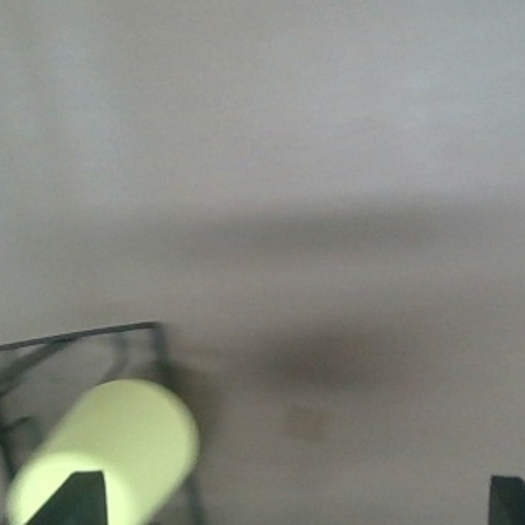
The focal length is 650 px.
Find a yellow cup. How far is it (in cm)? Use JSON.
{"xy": [104, 453], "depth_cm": 32.0}
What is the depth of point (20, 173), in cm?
43.2
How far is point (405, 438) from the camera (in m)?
0.447
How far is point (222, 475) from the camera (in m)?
0.459
